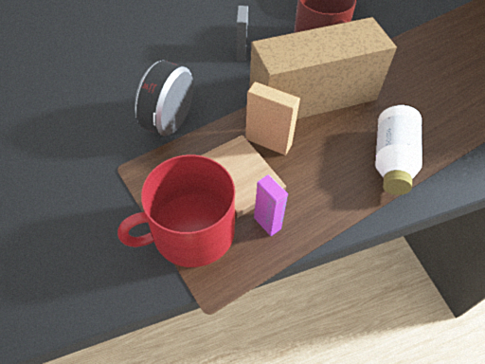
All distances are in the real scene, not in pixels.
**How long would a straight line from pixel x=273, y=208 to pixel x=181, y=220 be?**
10.9 cm

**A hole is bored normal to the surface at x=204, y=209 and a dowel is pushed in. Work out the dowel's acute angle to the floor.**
90 deg

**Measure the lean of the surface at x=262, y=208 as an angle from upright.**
0 deg

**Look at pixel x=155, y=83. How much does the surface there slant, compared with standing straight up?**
68 deg

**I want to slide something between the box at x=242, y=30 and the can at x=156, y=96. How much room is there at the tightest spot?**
10.4 cm

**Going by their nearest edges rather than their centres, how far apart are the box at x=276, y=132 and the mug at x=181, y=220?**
9.5 cm

